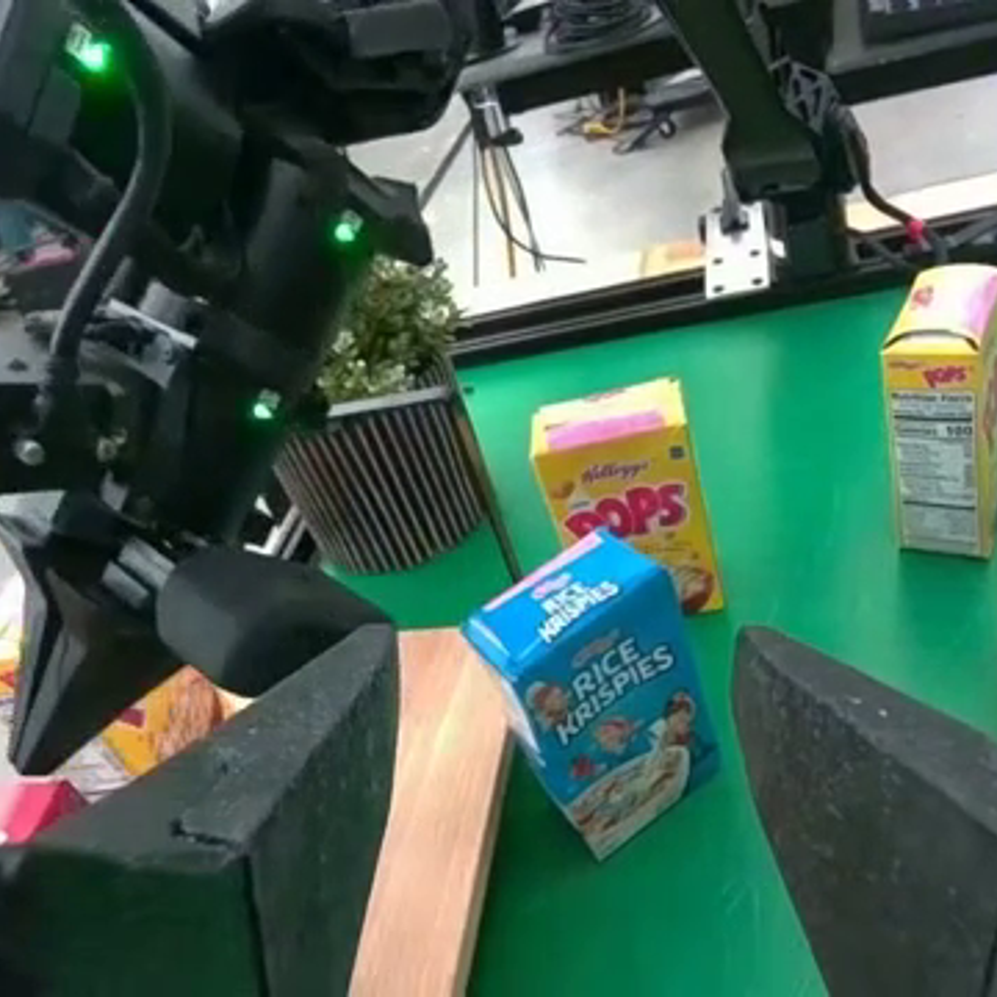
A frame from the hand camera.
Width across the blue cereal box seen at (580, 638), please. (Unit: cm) 8 cm
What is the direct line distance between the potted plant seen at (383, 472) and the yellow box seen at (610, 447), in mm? 174 mm
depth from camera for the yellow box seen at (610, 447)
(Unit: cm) 41 cm
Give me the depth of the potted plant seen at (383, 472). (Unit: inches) 21 in
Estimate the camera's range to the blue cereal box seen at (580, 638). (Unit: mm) 322 mm
